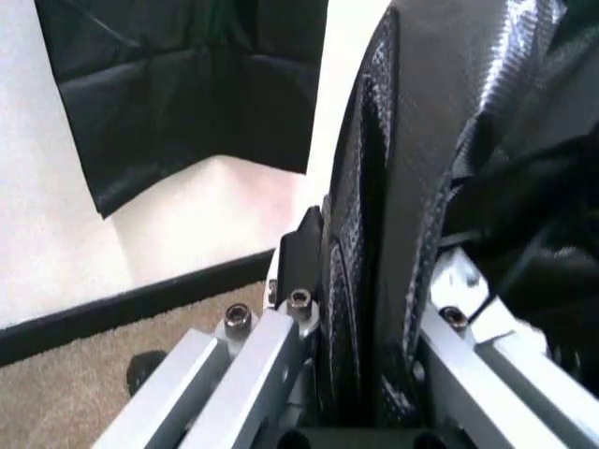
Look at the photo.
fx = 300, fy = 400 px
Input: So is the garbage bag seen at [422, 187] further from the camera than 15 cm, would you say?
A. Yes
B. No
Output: B.
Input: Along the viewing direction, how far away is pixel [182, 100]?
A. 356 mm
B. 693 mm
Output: A.
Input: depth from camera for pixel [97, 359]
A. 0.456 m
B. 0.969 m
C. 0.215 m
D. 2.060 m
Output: A.
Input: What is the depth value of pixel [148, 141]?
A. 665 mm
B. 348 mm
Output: B.
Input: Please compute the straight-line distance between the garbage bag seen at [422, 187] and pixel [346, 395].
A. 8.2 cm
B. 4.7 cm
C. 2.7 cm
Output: B.
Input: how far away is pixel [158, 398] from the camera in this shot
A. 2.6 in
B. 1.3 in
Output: A.
